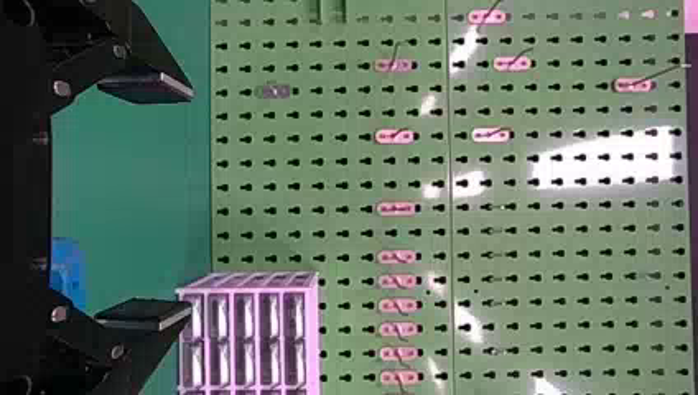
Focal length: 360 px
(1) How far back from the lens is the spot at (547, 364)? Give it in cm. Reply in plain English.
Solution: Looks like 72.9 centimeters.
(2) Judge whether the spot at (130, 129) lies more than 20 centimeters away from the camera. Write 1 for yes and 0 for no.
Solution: 1
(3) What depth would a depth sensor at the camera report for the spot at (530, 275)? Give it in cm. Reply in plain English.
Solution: Depth: 73.1 centimeters.
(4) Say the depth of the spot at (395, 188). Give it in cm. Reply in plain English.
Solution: Its depth is about 74.0 centimeters.
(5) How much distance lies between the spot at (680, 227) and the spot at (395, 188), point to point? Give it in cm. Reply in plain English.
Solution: The distance is about 61.0 centimeters.
